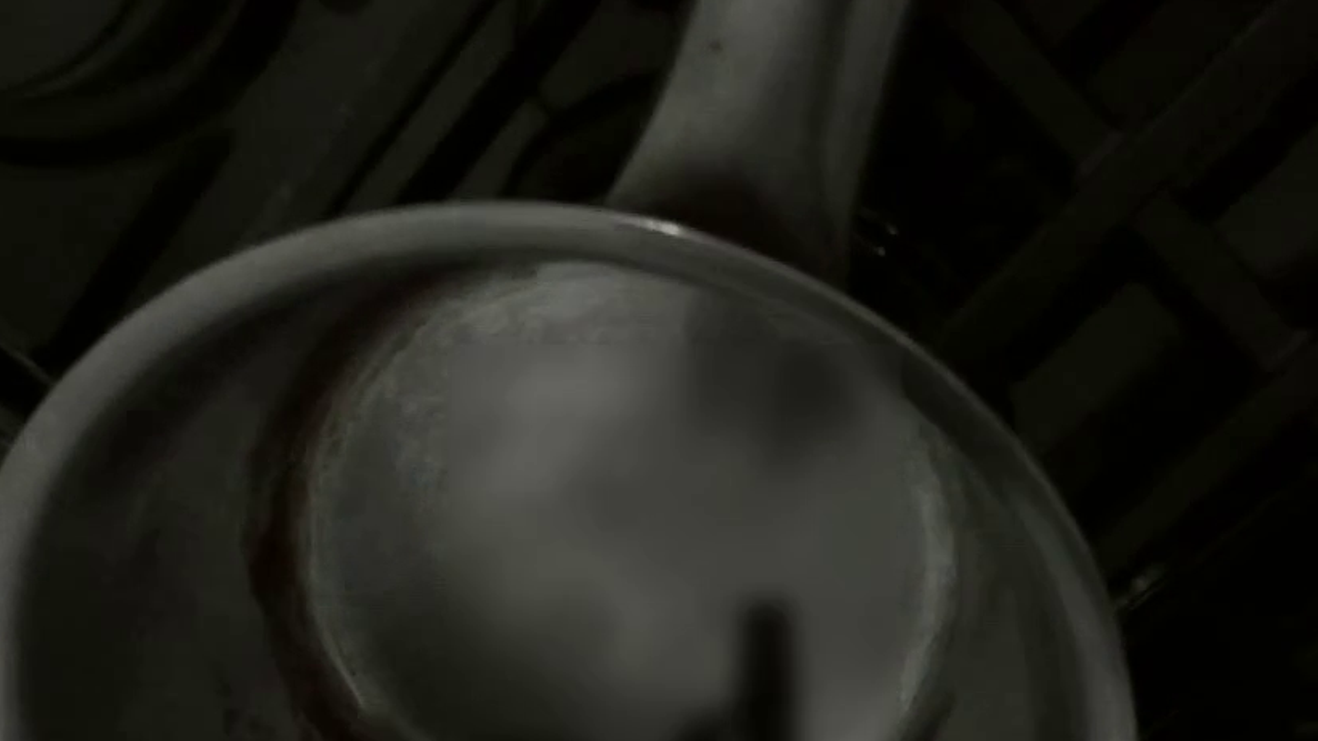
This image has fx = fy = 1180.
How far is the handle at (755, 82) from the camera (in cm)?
12.8
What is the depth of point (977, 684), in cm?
20.9
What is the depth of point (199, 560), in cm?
18.5
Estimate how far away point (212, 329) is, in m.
0.134
